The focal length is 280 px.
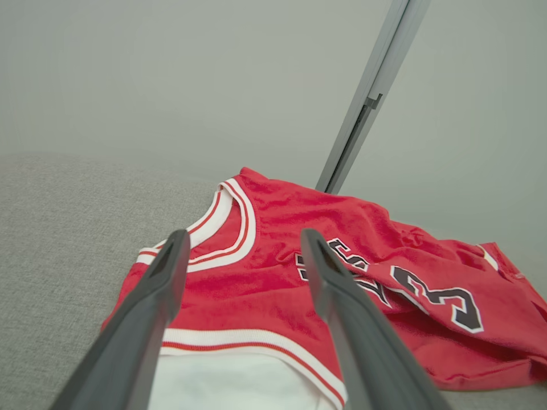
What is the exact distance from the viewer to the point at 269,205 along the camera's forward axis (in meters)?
0.317

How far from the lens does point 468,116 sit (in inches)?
26.37

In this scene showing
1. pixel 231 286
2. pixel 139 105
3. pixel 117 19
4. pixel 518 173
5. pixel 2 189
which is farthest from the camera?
pixel 518 173

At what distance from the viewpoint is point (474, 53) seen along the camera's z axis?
0.605 metres

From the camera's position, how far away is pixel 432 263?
0.268 metres

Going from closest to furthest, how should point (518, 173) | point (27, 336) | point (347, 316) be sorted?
point (347, 316) < point (27, 336) < point (518, 173)

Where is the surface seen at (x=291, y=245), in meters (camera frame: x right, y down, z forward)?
(0.017, 0.038, 0.264)

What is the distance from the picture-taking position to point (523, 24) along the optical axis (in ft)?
1.900

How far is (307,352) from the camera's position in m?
0.162

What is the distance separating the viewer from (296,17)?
55.7cm

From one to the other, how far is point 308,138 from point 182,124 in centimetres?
29.8

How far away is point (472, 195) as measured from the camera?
775mm

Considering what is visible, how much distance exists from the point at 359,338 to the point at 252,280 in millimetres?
161

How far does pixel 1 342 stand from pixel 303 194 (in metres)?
0.283

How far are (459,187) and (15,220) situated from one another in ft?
2.938

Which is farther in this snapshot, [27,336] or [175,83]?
[175,83]

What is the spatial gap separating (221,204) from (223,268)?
105 millimetres

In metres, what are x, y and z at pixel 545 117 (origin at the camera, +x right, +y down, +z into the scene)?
(0.628, -0.203, 0.673)

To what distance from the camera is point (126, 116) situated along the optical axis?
2.044 feet

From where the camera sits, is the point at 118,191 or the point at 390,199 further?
the point at 390,199

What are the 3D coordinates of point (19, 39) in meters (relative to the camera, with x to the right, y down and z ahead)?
(-0.518, -0.341, 0.524)

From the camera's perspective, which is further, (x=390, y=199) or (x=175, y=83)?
(x=390, y=199)

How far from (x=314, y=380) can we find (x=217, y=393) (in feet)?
0.175
